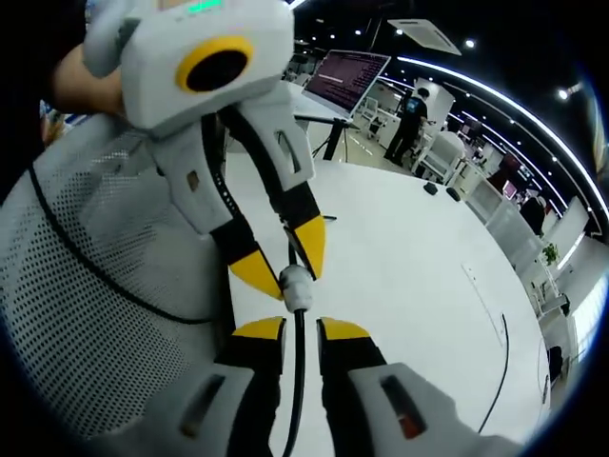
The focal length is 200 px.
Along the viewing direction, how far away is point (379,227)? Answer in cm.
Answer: 43.9 centimeters
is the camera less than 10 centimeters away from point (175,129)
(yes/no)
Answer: yes
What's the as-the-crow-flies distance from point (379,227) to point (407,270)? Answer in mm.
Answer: 123 millimeters
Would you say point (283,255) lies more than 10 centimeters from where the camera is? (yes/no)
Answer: yes
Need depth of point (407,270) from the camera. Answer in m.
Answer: 0.365 meters
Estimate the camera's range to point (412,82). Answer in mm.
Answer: 4095 millimeters
